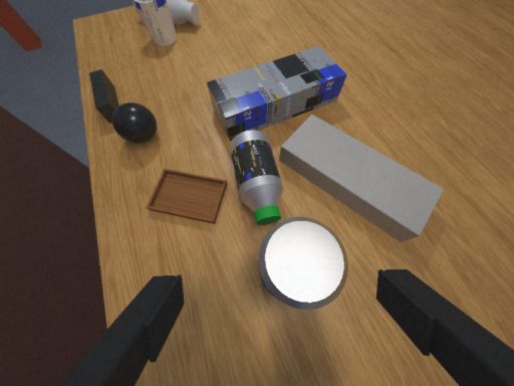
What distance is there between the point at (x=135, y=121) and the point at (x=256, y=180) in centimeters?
19
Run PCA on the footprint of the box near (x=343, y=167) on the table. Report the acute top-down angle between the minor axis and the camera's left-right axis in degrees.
48
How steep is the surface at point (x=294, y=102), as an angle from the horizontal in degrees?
90
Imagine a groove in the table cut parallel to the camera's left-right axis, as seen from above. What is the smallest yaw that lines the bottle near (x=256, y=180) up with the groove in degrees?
77
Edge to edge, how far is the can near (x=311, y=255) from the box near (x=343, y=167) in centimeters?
9
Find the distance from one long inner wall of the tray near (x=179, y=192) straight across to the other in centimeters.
5
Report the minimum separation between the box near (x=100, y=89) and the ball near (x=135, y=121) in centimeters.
3
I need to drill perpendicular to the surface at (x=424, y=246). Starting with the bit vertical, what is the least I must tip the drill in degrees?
0
